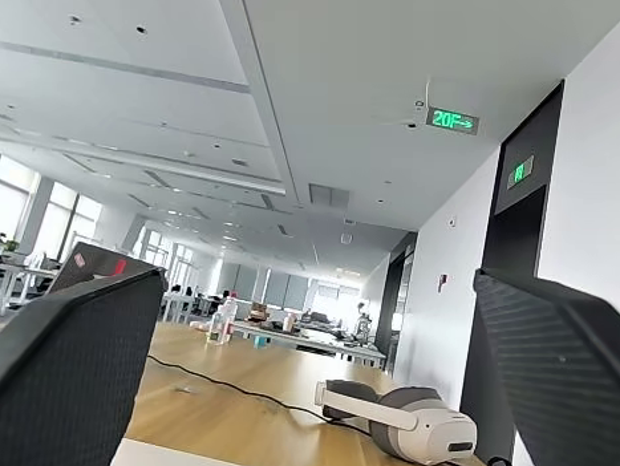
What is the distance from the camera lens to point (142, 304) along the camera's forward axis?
3.68 inches

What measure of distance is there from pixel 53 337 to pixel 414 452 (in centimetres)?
63.0

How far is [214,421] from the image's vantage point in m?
0.619

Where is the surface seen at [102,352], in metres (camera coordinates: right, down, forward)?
(-0.039, 0.023, 0.077)

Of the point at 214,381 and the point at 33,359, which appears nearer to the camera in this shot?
the point at 33,359

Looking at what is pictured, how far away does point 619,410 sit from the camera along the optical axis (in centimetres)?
5.4

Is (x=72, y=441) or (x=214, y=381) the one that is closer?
(x=72, y=441)

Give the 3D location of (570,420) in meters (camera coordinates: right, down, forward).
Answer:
(0.044, 0.031, 0.065)

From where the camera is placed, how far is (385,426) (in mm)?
613

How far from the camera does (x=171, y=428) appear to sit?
1.799ft

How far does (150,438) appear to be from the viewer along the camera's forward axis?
499mm

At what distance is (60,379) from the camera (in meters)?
0.065

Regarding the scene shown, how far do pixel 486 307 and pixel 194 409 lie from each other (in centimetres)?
66.7

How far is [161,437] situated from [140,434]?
26mm

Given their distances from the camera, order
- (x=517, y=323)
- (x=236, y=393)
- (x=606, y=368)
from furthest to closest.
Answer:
(x=236, y=393) > (x=517, y=323) > (x=606, y=368)

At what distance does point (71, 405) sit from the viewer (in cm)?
6.8

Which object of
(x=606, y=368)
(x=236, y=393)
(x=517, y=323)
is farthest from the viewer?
(x=236, y=393)

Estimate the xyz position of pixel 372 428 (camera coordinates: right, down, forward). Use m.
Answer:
(0.101, 0.315, 0.630)

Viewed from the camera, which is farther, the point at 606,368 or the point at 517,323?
the point at 517,323

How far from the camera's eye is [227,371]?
1.043m

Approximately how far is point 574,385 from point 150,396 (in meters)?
0.740

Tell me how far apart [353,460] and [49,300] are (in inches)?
23.66

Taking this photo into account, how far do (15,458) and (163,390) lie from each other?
2.480 feet
